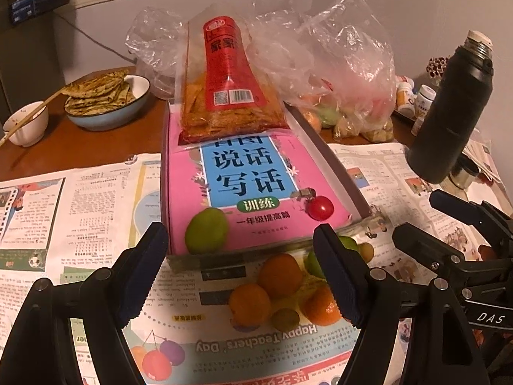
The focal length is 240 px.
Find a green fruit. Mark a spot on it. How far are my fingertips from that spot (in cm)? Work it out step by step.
Where the fingertips would meet: pixel (242, 225), depth ≈ 13.1 cm
Green fruit: pixel (206, 232), depth ≈ 20.1 cm
Forward = object depth - fingertip depth = 20.1 - 13.1 = 7.0 cm
Right of the fingertips ≈ -3.3 cm
Down from the fingertips ≈ 2.6 cm
Distance = sqrt(forward^2 + right^2 + down^2) = sqrt(7.0^2 + (-3.3)^2 + 2.6^2) = 8.2 cm
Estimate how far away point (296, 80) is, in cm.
36.2
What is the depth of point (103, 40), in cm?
98.1
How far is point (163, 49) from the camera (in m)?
0.416
